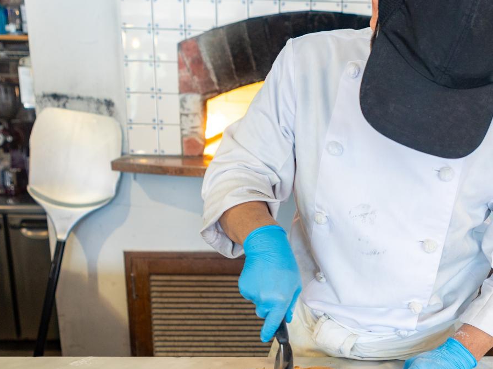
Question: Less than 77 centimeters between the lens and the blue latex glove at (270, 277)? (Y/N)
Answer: N

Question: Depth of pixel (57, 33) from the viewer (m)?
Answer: 2.153 meters

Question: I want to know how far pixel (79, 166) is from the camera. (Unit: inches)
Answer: 85.4 inches

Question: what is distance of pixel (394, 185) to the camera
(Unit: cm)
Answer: 130.2 centimeters

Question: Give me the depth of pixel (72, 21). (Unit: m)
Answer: 2.153 meters

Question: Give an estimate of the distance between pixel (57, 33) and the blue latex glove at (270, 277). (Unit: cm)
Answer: 133.1 centimeters

